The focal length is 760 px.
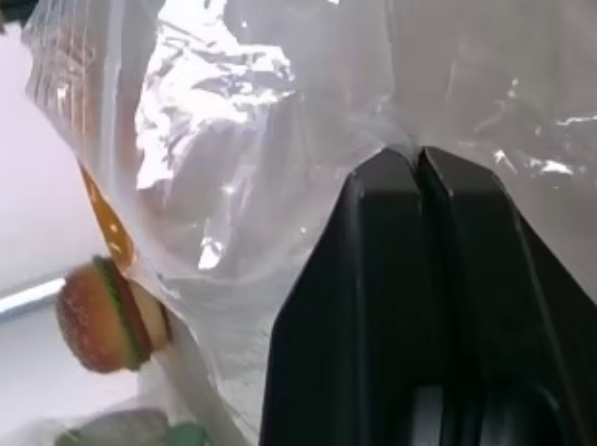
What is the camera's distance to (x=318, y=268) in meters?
0.078

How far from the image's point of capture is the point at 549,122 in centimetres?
9.2

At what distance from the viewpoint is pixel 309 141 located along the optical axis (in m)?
0.123

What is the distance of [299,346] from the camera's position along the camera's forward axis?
0.070 metres

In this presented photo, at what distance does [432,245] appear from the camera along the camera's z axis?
0.241 feet

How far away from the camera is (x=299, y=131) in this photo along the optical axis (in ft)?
0.409

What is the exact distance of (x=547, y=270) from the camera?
71 mm
